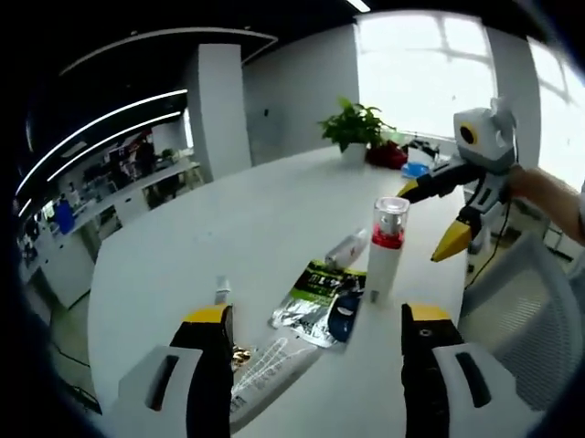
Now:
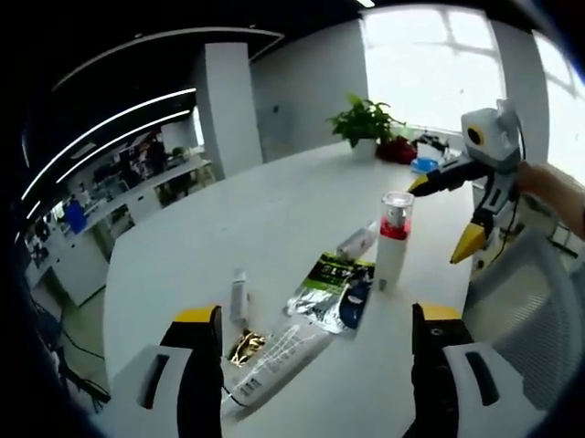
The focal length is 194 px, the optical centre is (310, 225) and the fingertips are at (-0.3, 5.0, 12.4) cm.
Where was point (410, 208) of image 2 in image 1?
[405, 215]
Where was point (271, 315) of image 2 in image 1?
[255, 327]
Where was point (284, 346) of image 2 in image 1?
[270, 361]
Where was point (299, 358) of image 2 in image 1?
[286, 374]
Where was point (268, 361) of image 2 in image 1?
[253, 378]
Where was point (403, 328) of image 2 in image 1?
[396, 340]
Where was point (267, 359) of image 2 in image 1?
[251, 376]
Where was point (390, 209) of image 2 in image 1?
[384, 216]
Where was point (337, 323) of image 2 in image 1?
[326, 337]
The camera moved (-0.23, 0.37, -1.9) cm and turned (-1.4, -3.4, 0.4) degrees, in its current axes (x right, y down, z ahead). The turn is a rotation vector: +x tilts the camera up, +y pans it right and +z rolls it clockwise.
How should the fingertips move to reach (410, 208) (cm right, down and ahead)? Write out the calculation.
Same point in image 1: (405, 215)
Lens distortion: too large to triangulate
Depth ≈ 20.7 cm
Right of the camera ≈ 11.8 cm
Down from the camera ≈ -2.0 cm
From the fingertips = (right, down, depth) - fingertips = (11.8, -2.0, 20.7) - (-0.3, 5.0, 12.4) = (12.1, -7.0, 8.3) cm
Would closing now pinch that exact spot? no
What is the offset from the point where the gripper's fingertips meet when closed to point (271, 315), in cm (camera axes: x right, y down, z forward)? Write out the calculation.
Same point in image 1: (255, 327)
Lens distortion: too large to triangulate
Depth ≈ 28.0 cm
Right of the camera ≈ -6.3 cm
Down from the camera ≈ 14.3 cm
From the fingertips = (right, down, depth) - fingertips = (-6.3, 14.3, 28.0) - (-0.3, 5.0, 12.4) = (-6.0, 9.3, 15.6) cm
Would closing now pinch that exact spot? no
